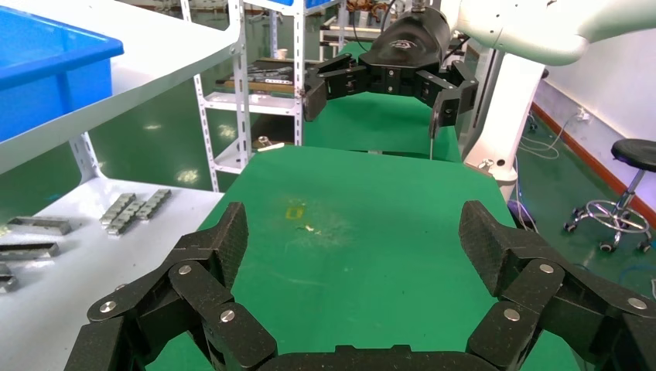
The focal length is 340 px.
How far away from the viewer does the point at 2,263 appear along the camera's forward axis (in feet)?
2.06

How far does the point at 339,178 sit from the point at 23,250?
648mm

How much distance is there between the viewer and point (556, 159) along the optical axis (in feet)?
9.13

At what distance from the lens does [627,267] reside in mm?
1806

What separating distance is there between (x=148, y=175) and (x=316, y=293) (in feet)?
6.68

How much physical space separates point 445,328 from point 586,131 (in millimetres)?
3114

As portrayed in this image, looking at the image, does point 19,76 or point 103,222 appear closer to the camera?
point 19,76

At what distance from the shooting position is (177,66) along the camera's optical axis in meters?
0.49

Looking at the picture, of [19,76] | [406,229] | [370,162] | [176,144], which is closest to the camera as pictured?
[19,76]

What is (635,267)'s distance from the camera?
5.935ft

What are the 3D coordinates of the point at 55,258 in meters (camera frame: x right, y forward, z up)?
(-0.540, 0.657, -0.136)

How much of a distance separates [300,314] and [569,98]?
11.481 feet

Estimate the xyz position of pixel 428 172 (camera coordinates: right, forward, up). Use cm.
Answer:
(24.1, 81.6, 4.1)

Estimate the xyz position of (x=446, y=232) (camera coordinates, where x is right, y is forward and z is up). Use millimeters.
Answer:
(223, 636, -81)

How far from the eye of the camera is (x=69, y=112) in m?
0.33

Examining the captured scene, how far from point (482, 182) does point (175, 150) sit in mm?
2240

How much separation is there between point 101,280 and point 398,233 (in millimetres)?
557

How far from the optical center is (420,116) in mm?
1305

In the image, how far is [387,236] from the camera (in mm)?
619

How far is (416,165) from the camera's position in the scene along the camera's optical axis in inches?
33.18

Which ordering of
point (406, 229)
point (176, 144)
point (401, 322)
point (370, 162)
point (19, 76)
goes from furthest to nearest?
point (176, 144), point (370, 162), point (406, 229), point (401, 322), point (19, 76)
